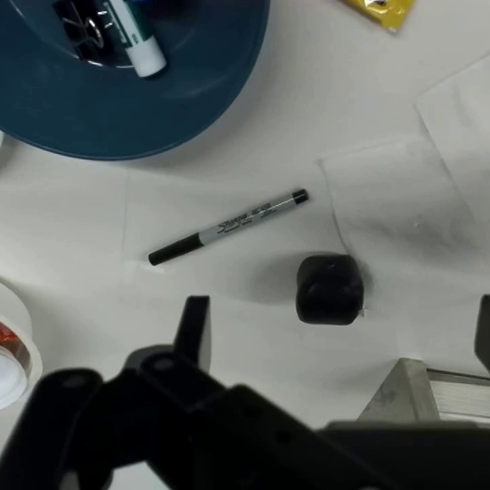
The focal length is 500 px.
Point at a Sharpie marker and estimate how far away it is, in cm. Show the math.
Position in the image: (227, 228)
Opposite edges: (148, 261), (308, 193)
Size in pixels = sqrt((308 - 148)^2 + (261 - 193)^2) = 174 px
Real size: about 14.0 cm
Depth = focal length * real size / size in pixels = 500 * 14.0 / 174 = 40.2 cm
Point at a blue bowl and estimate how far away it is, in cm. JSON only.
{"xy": [38, 88], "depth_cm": 29.2}
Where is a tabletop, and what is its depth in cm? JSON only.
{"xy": [73, 232], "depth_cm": 39.5}
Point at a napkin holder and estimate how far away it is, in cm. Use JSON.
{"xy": [405, 399], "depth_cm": 44.9}
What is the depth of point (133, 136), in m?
0.287
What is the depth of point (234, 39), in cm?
26.6
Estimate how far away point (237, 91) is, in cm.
26.0
